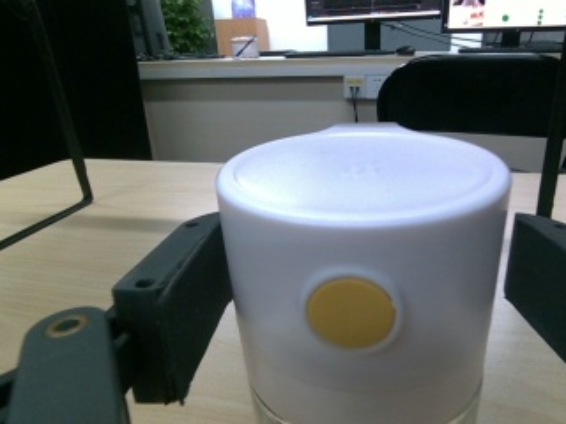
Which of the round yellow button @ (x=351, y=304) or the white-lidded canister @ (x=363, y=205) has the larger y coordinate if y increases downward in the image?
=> the round yellow button
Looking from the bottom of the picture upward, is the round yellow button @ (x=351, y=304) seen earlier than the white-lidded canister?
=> yes
